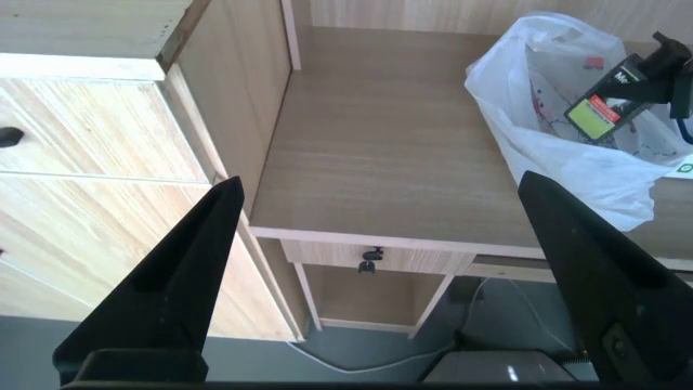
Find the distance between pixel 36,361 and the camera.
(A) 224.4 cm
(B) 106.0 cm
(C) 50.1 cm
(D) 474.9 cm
(B) 106.0 cm
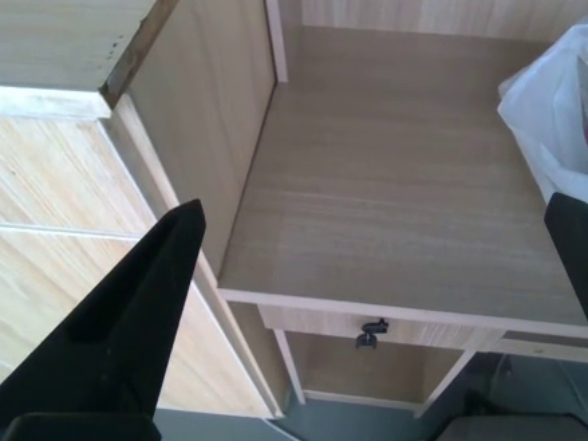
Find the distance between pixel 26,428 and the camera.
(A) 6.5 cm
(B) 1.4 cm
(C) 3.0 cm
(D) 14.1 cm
(A) 6.5 cm
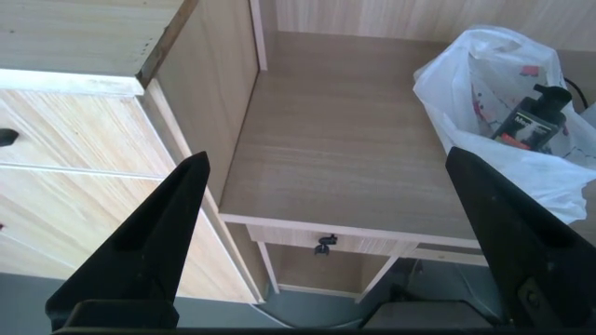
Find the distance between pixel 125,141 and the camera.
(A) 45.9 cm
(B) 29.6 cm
(B) 29.6 cm
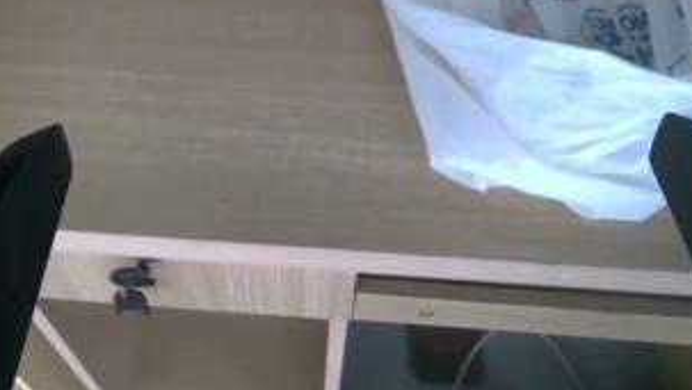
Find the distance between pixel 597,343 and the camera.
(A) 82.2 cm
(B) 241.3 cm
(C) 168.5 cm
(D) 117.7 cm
(D) 117.7 cm
